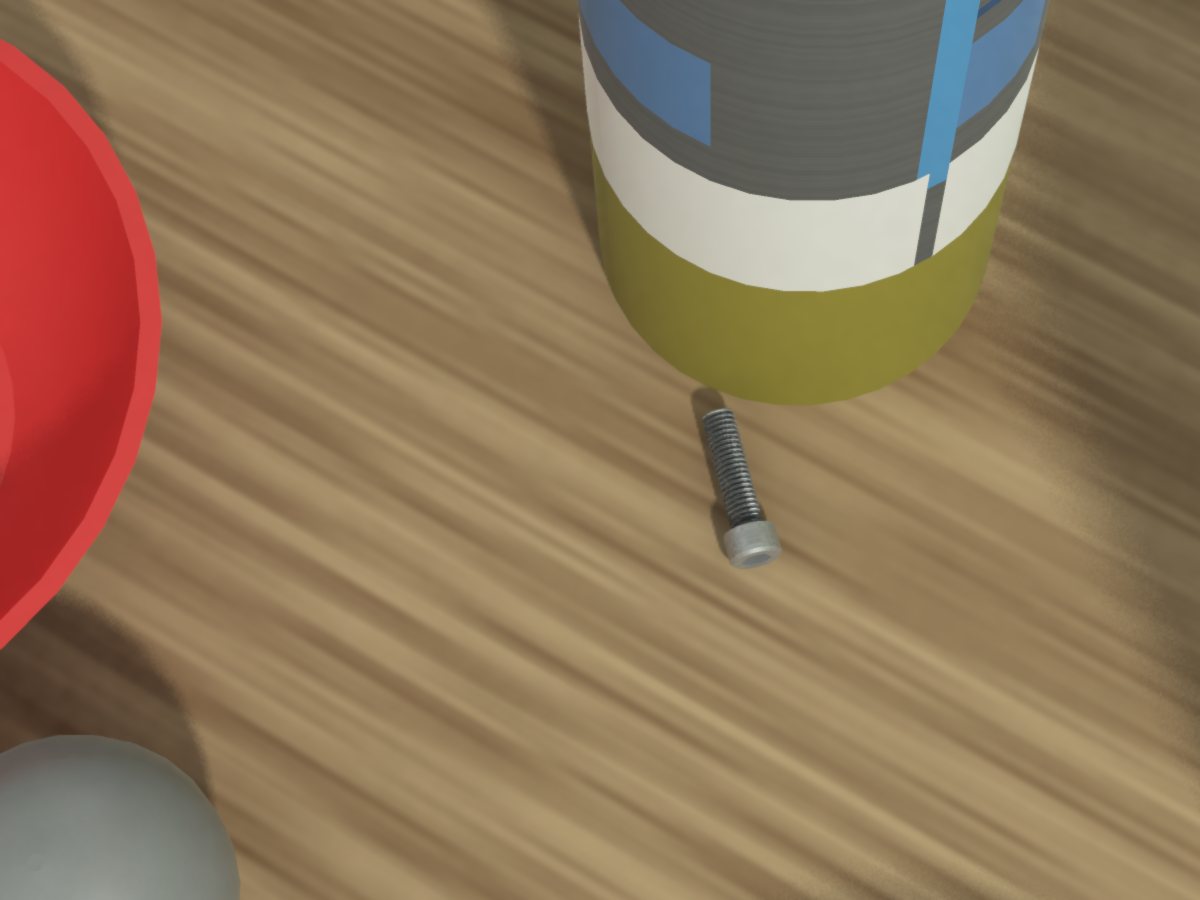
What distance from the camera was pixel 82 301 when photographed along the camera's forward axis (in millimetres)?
370

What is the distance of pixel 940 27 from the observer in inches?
11.11

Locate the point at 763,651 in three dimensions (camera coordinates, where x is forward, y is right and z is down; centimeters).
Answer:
(36.4, 2.3, 2.9)

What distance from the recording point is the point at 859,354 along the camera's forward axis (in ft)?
1.19

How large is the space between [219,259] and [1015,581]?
0.428 feet

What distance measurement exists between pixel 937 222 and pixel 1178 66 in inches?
3.34

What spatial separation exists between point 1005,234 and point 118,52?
0.471ft

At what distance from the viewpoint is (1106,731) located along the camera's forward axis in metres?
0.36

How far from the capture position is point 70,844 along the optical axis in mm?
314

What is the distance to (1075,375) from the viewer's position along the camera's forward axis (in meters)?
0.38

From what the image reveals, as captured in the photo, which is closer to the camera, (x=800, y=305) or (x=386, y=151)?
(x=800, y=305)

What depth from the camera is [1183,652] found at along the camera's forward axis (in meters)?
0.36

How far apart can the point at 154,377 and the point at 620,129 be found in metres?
0.07

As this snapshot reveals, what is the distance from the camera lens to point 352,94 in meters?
0.40

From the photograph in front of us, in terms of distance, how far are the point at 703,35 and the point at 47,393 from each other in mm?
134

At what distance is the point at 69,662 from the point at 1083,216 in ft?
0.55

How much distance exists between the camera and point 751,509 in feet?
1.20

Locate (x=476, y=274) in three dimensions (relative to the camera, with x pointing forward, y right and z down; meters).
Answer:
(0.388, -0.019, -0.027)

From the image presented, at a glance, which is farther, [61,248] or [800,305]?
[61,248]

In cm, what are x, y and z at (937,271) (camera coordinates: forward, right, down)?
(34.9, 4.7, -2.5)
